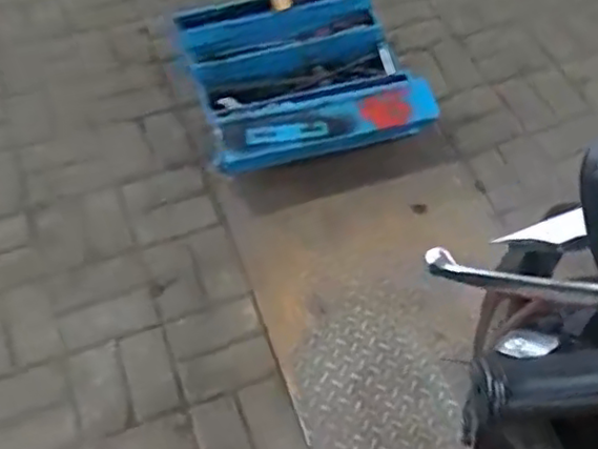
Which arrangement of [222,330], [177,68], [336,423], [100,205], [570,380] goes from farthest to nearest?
[177,68], [100,205], [222,330], [336,423], [570,380]

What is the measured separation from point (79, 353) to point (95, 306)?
11.5 centimetres

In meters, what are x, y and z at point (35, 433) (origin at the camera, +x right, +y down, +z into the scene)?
(-0.529, 0.424, 1.415)

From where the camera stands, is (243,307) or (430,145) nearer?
(243,307)

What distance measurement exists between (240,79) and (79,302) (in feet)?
2.40

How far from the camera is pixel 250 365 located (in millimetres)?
1509

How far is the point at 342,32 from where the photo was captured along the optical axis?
1966mm

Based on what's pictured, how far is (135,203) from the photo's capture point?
1793mm

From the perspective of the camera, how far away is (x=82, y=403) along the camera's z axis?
145.7 cm

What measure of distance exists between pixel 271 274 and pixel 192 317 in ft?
0.70

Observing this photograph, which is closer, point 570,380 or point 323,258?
point 570,380

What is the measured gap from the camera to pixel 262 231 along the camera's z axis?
1732 mm

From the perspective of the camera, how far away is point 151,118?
1933mm

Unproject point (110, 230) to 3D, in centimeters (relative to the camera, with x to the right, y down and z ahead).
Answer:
(-46.3, 1.9, 176.5)

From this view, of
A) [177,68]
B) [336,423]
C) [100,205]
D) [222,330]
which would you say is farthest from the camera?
[177,68]

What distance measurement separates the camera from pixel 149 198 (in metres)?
1.80

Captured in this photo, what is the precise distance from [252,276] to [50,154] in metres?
0.69

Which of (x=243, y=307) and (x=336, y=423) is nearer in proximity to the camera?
(x=336, y=423)

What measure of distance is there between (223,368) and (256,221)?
15.89 inches

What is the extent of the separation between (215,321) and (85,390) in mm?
307

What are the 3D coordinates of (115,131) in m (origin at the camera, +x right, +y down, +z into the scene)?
(-0.494, -0.247, 1.953)

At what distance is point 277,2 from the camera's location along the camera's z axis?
1930mm

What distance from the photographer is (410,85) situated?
1715 mm
